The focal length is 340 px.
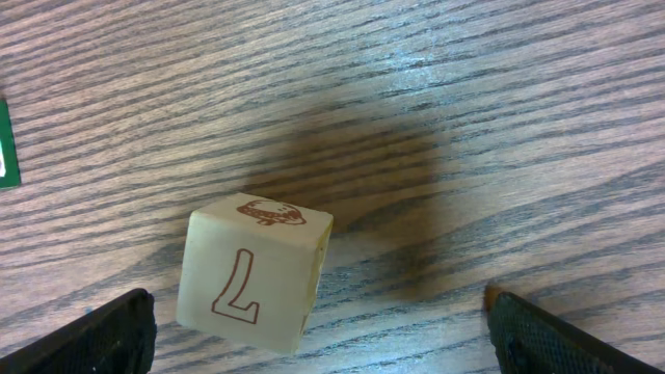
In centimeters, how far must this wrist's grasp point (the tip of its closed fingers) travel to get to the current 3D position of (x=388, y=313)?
2.1

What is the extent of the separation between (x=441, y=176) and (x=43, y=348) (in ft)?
0.322

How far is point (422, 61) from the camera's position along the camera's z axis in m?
0.094

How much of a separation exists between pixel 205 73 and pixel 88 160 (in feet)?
0.167

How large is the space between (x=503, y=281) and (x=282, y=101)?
84mm

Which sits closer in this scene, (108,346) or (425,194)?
(108,346)

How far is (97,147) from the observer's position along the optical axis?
11.1cm

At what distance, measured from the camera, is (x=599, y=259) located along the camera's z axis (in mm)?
94

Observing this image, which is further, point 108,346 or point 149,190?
point 149,190

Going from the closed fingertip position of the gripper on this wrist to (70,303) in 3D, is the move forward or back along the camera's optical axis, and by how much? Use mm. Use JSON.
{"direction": "forward", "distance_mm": 26}

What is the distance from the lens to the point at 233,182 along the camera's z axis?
10.6 centimetres

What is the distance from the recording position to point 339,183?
10.2cm

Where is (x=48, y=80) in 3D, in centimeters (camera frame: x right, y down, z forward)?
(-9.3, -3.5, 11.1)

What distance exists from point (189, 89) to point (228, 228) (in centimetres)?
5.3

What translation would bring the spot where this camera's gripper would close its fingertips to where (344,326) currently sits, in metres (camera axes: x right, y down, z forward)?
(0.005, 0.010, 0.012)

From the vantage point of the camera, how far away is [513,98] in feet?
0.302

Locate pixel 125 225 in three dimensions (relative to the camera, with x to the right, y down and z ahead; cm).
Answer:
(-6.9, 1.4, 11.4)

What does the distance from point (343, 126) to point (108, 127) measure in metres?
0.077

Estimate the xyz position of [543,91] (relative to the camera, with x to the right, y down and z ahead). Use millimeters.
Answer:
(58, -25, 91)

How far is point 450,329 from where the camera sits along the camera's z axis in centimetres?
10.3

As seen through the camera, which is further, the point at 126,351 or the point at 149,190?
the point at 149,190

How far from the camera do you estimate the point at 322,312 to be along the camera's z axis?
10.8 centimetres

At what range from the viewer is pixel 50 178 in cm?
11.5

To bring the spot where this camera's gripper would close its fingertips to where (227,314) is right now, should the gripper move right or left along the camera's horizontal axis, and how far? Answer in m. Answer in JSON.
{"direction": "left", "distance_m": 0.024}
